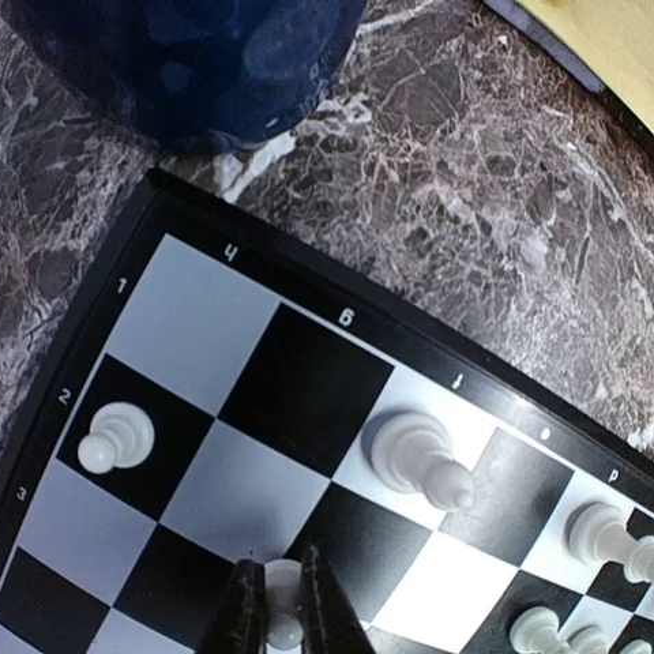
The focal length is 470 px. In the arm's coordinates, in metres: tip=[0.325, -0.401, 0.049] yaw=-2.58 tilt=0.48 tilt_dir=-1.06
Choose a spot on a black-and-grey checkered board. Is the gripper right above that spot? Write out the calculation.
Black-and-grey checkered board: at (265, 398)
Spot straight below the gripper: (282, 549)
Offset right in the image ≈ -0.004 m
Offset up in the image ≈ 0.039 m
Image right, in the arm's axes = (cos(yaw), sin(yaw)) = (cos(-2.58), sin(-2.58)) = (-0.846, -0.533)
Image up, in the arm's axes = (-sin(yaw), cos(yaw)) = (0.533, -0.846)
Move = offset right × image right + offset up × image up = -0.004 × (-0.846, -0.533) + 0.039 × (0.533, -0.846) = (0.024, -0.031) m
Target = tip + move = (0.325, -0.401) + (0.024, -0.031) = (0.349, -0.432) m
Distance to move = √(0.024² + (-0.031)²) = 0.039 m
Lined up (within 0.02 m)? 0.039 ≥ 0.02, so no
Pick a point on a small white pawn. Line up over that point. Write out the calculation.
Small white pawn: at (601, 538)
Spot straight below the gripper: (282, 549)
Offset right in the image ≈ 0.088 m
Offset up in the image ≈ -0.005 m (as if seen from straight overhead; perspective puts the point's pixel above the landing spot)
Image right, in the arm's axes = (cos(yaw), sin(yaw)) = (cos(-2.58), sin(-2.58)) = (-0.846, -0.533)
Image up, in the arm's axes = (-sin(yaw), cos(yaw)) = (0.533, -0.846)
Move = offset right × image right + offset up × image up = 0.088 × (-0.846, -0.533) + (-0.005) × (0.533, -0.846) = (-0.077, -0.043) m
Target = tip + move = (0.325, -0.401) + (-0.077, -0.043) = (0.248, -0.444) m
Distance to move = √((-0.077)² + (-0.043)²) = 0.088 m
Lined up already (within 0.02 m)? 0.088 ≥ 0.02, so no
